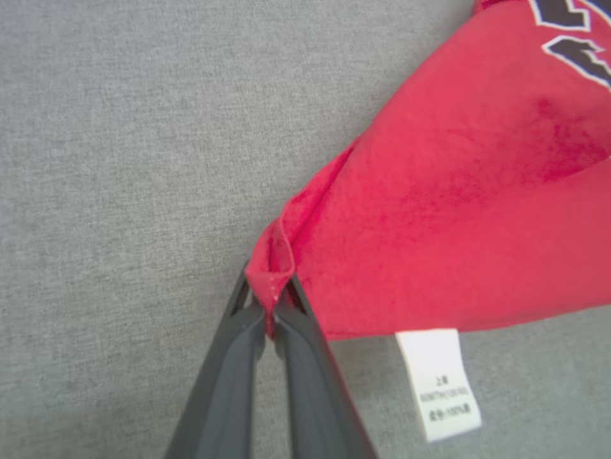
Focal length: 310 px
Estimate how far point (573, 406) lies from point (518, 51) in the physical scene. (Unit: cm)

18.1cm

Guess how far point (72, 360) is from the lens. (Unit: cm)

10.6cm

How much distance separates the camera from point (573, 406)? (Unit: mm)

166mm

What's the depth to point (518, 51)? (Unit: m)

0.161m

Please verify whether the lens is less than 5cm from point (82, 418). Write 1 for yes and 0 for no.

0

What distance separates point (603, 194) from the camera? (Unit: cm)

16.9cm

